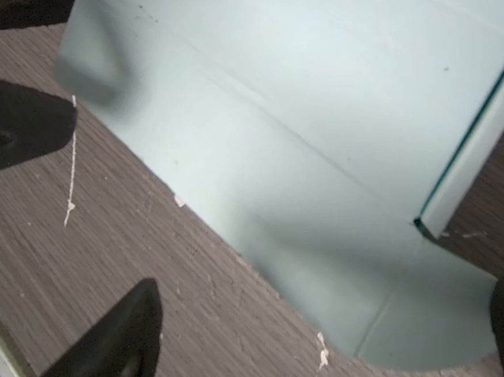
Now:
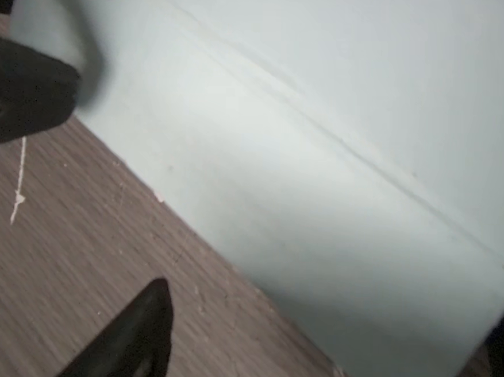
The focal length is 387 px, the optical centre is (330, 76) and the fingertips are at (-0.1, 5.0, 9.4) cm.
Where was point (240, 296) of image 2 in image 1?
[243, 283]
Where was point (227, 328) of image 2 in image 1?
[233, 309]
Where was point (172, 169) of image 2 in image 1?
[178, 162]
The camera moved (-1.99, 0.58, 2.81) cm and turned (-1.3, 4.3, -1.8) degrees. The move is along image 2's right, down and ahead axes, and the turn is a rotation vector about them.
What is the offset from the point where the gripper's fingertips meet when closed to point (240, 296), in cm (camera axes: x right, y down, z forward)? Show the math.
In image 1: (243, 283)
Lens distortion: small
Without the rotation = (243, 283) rotated by (1.3, -4.3, 1.8) degrees = (207, 273)
Parallax in x = 207 − 240 = -33 px
Pixels from centre = 207 − 330 = -123 px
Depth = (focal length × move right − pixels from centre × move ahead) ÷ parallax = (387 × (-1.99) − (-123) × 2.81) ÷ (-33) = (-770.13 − (-345.63)) ÷ (-33) = -424.5 ÷ (-33) = 12.9 cm
Right of the camera ≈ -2.9 cm
Down from the camera ≈ 6.9 cm
Offset = (right, down, depth) − fingertips = (-2.9, 6.9, 12.9) − (-0.1, 5.0, 9.4) = (-2.8, 1.9, 3.5) cm
Between the fingers? no
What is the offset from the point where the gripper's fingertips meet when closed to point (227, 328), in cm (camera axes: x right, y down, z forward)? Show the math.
In image 1: (233, 309)
Lens distortion: small
Without the rotation = (233, 309) rotated by (1.3, -4.3, 1.8) degrees = (196, 299)
Parallax in x = 196 − 227 = -31 px
Pixels from centre = 196 − 330 = -134 px
Depth = (focal length × move right − pixels from centre × move ahead) ÷ parallax = (387 × (-1.99) − (-134) × 2.81) ÷ (-31) = (-770.13 − (-376.54)) ÷ (-31) = -393.59 ÷ (-31) = 12.7 cm
Right of the camera ≈ -3.3 cm
Down from the camera ≈ 7.7 cm
Offset = (right, down, depth) − fingertips = (-3.3, 7.7, 12.7) − (-0.1, 5.0, 9.4) = (-3.2, 2.7, 3.3) cm
Between the fingers? no
